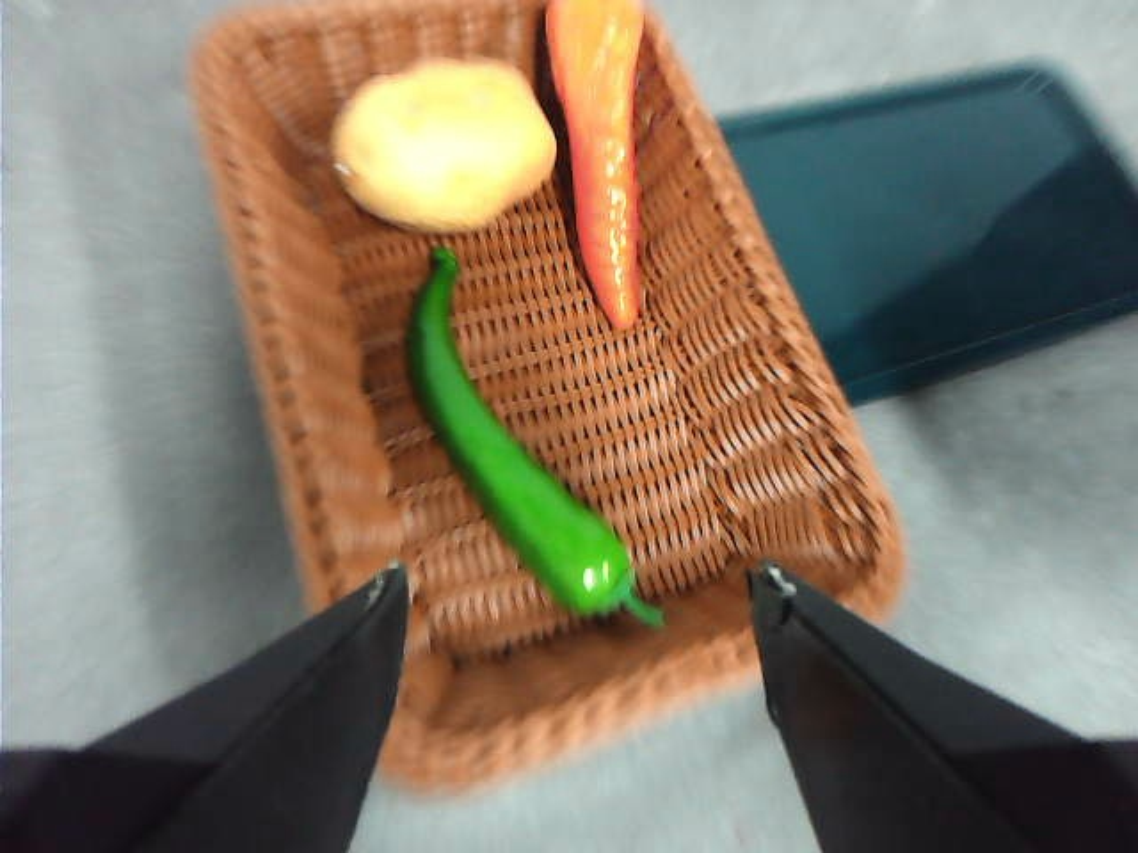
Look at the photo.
the rounded tan potato depth value: 30.2cm
grip width for the rounded tan potato: 8.3cm
viewer distance to the reddish-orange carrot: 33.1cm
